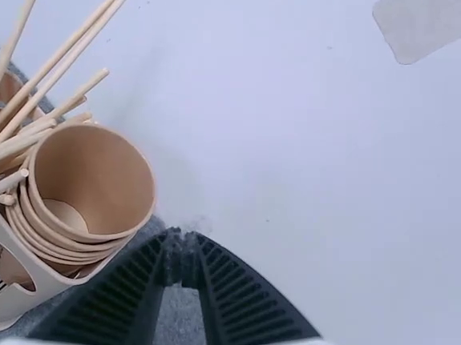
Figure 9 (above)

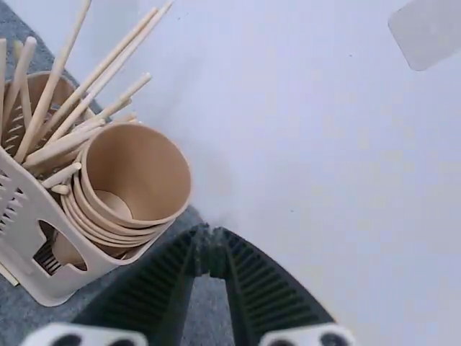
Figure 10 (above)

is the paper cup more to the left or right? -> Left.
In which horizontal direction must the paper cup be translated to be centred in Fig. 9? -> Right.
